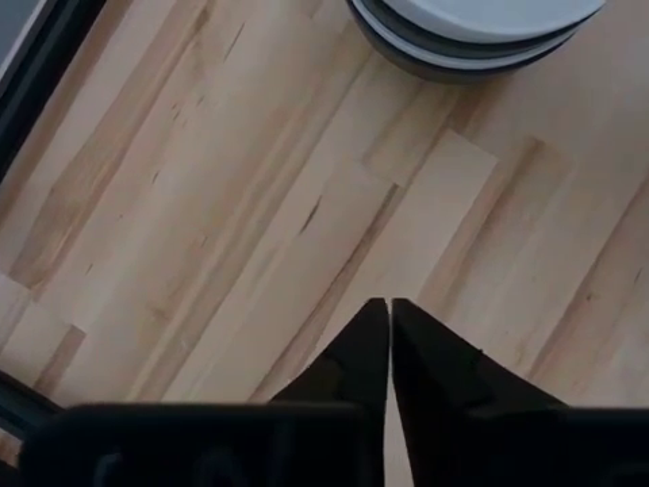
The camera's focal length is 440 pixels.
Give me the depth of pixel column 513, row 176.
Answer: 29.3 cm
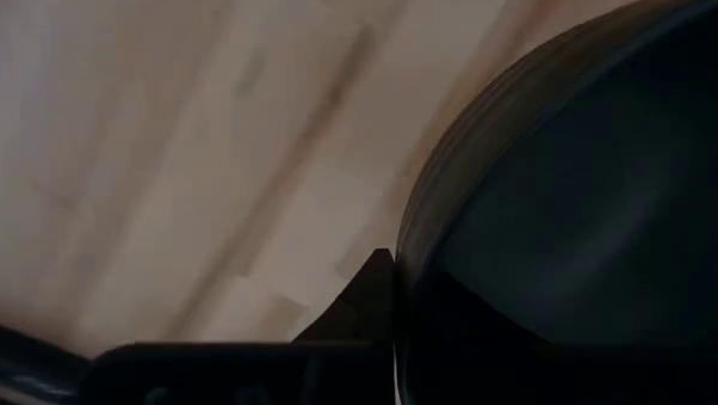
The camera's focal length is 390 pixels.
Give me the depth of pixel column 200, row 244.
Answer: 22.3 cm
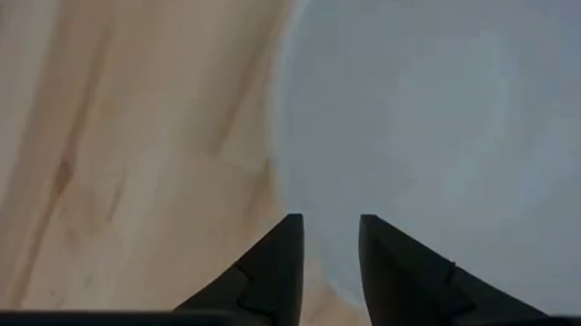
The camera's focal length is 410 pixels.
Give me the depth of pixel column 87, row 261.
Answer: 21.2 cm
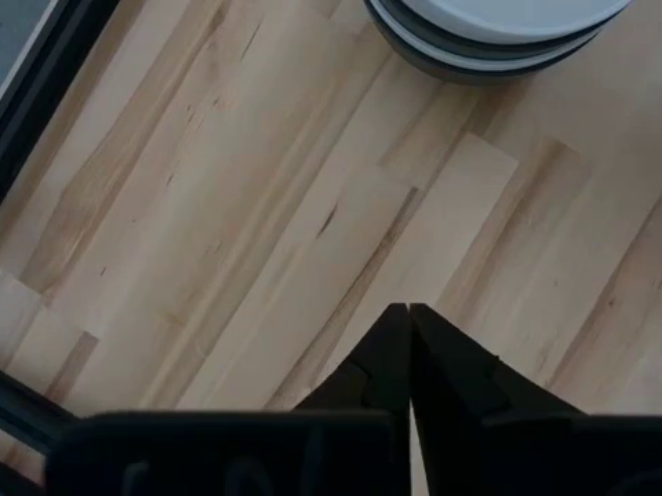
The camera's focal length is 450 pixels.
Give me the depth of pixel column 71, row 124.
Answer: 32.5 cm
